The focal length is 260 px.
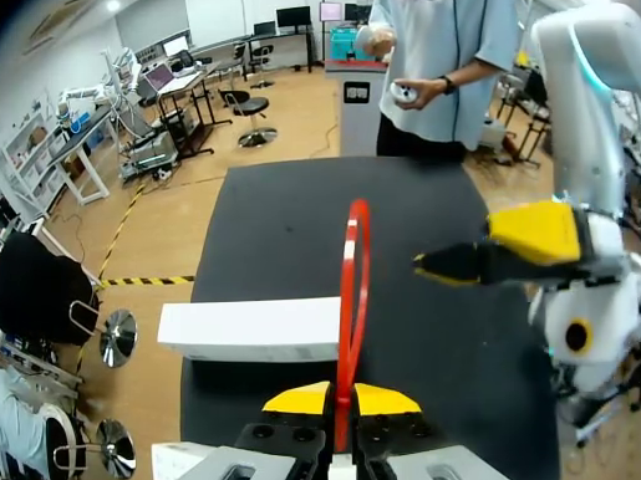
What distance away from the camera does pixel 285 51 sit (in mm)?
3724

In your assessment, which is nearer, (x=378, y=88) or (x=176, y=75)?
(x=378, y=88)

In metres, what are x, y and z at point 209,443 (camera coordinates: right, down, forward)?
(-0.191, 0.317, 0.303)

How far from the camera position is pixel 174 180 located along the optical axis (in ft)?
6.824

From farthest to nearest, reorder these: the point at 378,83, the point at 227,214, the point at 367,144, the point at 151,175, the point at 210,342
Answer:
1. the point at 151,175
2. the point at 367,144
3. the point at 378,83
4. the point at 227,214
5. the point at 210,342

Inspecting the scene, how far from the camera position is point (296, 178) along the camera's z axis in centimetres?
66.9

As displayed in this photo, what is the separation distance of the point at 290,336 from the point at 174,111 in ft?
9.930

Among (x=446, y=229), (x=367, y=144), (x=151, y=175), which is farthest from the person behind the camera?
(x=151, y=175)

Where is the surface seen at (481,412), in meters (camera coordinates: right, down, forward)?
(0.259, 0.277, 0.303)

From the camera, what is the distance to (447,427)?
29.8 centimetres

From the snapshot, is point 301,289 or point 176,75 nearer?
point 301,289

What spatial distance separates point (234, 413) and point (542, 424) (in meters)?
0.551

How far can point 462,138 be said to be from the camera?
26.75 inches

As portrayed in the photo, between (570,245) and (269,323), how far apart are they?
1.052 feet

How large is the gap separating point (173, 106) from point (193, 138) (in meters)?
1.810

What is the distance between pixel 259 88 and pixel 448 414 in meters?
4.073

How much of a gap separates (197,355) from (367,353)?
278 mm

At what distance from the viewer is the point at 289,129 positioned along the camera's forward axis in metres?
2.392

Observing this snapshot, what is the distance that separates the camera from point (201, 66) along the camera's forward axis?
6.266 ft

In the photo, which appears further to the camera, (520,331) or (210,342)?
(520,331)

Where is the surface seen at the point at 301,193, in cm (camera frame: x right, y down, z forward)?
(-4.6, -11.3, 63.2)

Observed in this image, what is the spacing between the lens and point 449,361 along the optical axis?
1.204 feet

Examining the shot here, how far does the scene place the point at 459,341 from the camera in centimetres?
38.6
